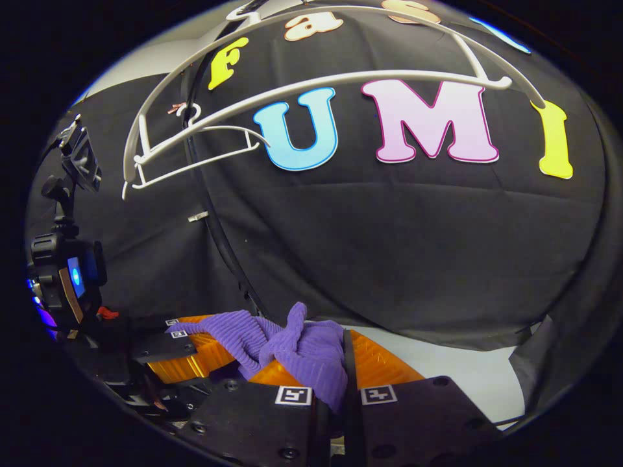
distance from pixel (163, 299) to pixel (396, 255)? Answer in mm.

1157mm.

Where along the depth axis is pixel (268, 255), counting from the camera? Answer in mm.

960mm.

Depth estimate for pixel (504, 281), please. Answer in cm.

39.0cm.

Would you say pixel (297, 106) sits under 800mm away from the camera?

Yes.

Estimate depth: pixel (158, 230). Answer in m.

0.778m.

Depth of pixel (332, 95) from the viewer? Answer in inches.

18.6in.

